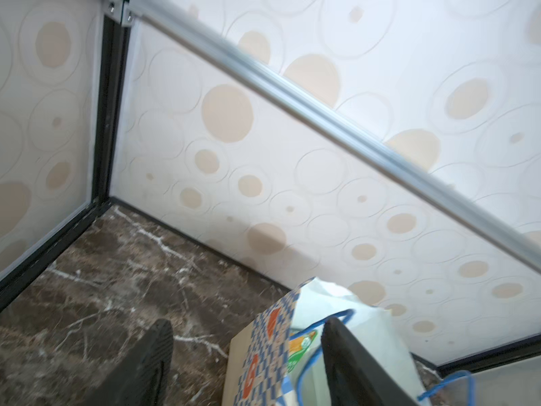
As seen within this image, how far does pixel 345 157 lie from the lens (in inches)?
18.68

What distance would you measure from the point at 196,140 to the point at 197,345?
1.286 ft

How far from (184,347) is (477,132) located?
0.640m

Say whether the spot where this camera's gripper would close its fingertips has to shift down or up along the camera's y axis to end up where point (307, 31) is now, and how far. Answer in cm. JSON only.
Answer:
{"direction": "up", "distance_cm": 30.2}

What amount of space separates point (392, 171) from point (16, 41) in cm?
57.3

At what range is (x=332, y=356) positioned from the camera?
0.088 m

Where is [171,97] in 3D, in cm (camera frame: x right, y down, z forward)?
(-19.7, -19.5, 42.8)

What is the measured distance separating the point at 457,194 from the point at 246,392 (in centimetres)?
50.4

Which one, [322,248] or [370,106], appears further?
[322,248]

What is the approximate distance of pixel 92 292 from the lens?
1.278ft

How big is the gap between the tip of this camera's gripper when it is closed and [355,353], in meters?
0.042

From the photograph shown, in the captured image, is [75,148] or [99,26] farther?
[75,148]

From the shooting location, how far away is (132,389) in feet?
0.197

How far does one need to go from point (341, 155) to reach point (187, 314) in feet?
1.452

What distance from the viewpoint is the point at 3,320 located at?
30.3cm

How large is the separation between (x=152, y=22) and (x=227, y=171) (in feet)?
0.928

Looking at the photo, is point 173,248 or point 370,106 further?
point 173,248

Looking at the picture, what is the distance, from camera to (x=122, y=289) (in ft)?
1.382

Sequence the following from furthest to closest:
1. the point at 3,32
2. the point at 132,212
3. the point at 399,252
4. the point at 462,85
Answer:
the point at 399,252
the point at 132,212
the point at 462,85
the point at 3,32

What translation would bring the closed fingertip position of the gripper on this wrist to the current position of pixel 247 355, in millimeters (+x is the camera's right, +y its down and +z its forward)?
(-28, 180, 272)

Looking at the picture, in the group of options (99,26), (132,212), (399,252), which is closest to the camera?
(99,26)

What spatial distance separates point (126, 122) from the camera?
0.461 metres

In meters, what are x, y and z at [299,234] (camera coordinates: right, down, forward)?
(0.070, 0.076, 0.598)

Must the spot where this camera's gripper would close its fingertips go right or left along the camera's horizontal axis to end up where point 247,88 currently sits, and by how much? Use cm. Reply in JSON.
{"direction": "left", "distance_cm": 3.5}

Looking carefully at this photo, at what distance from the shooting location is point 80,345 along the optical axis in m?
0.337

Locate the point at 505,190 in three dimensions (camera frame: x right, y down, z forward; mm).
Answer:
(443, -22, 483)

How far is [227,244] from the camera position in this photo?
634 millimetres
